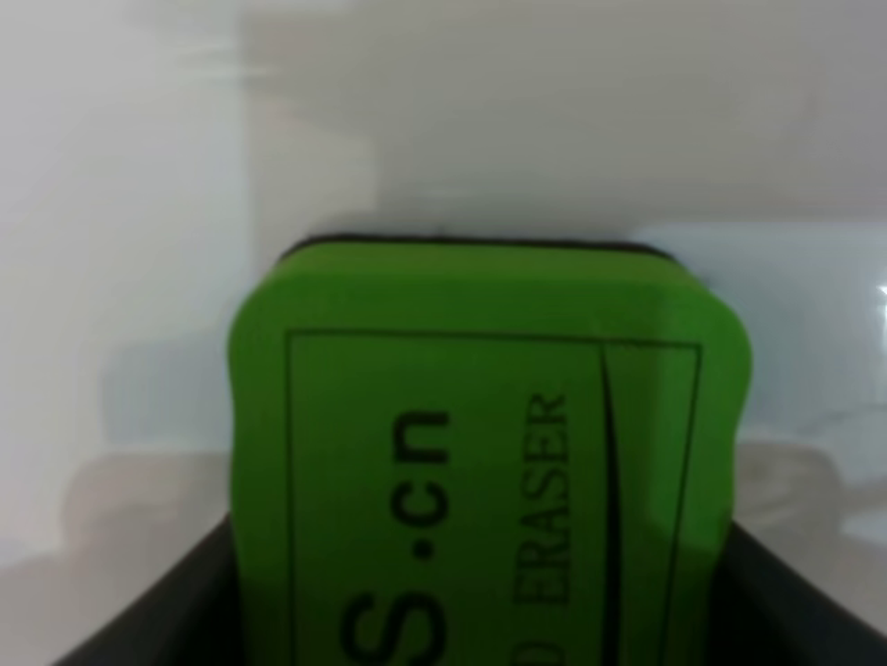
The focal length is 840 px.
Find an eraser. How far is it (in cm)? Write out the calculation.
Position in the image: (485, 472)
Edges: (233, 451), (732, 451)
Size in pixels = 732 - 233 = 499 px
Physical size ≈ 5.5 cm
Depth = focal length × physical size / size in pixels = 840 × 5.5 / 499 = 9.3 cm
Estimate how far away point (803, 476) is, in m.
0.12
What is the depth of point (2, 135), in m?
0.11
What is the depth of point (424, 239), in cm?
11.0
